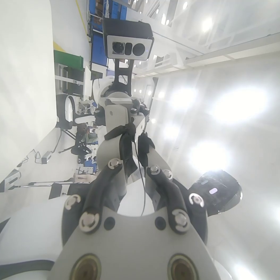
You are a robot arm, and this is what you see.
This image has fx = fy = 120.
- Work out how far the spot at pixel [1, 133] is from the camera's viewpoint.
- 12.5 inches
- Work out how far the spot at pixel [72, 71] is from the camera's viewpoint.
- 88.8 inches
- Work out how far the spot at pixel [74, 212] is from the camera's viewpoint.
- 2.6 inches
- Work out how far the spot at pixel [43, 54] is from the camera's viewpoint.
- 19.5 inches
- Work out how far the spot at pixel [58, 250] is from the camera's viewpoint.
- 12.2 inches
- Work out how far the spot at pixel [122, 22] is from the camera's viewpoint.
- 5.8 inches
